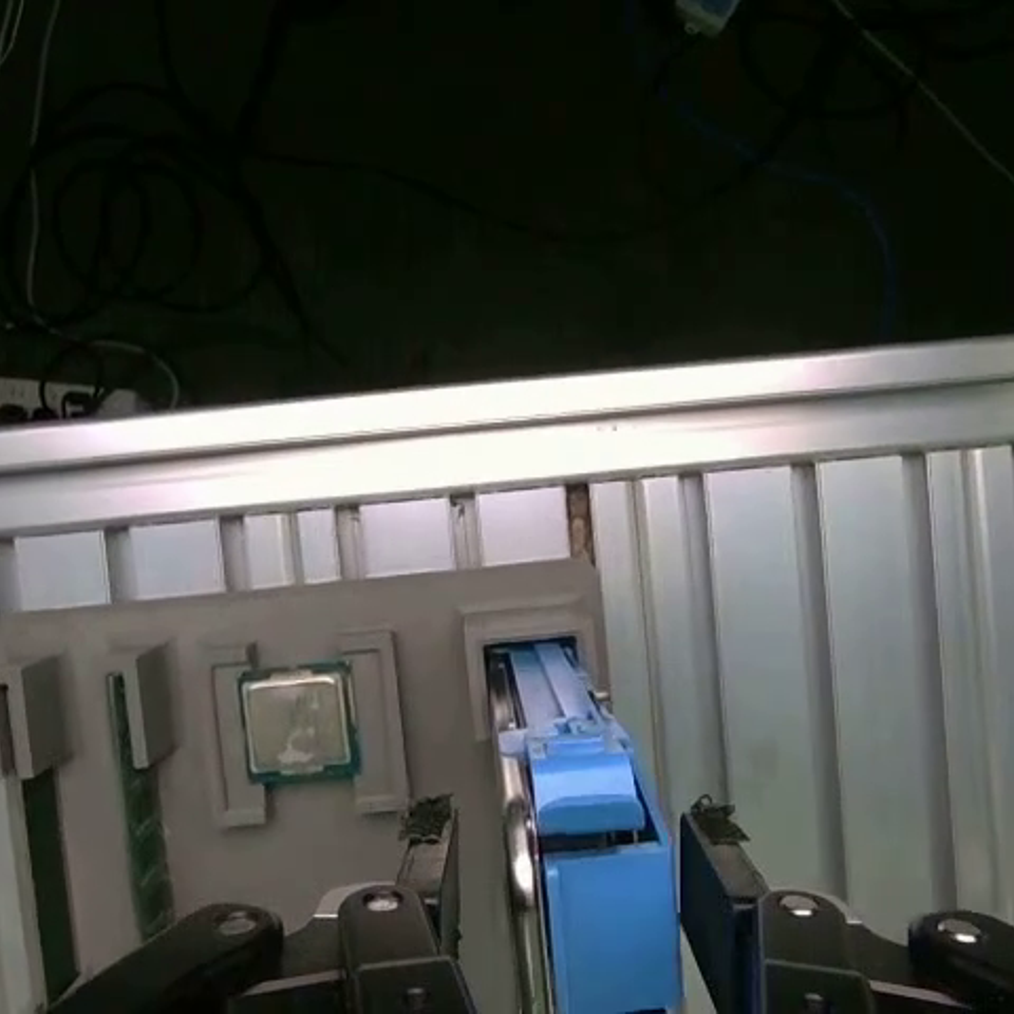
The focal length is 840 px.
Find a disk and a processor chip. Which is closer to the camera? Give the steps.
Disk: pixel (594, 911), depth ~ 13.2 cm
Processor chip: pixel (298, 725), depth ~ 26.7 cm
Depths: 13.2 < 26.7
Closer: disk
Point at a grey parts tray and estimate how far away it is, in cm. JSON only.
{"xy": [100, 636], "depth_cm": 27.6}
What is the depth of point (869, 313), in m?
1.119
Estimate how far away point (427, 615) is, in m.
0.280
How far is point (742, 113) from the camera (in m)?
1.100
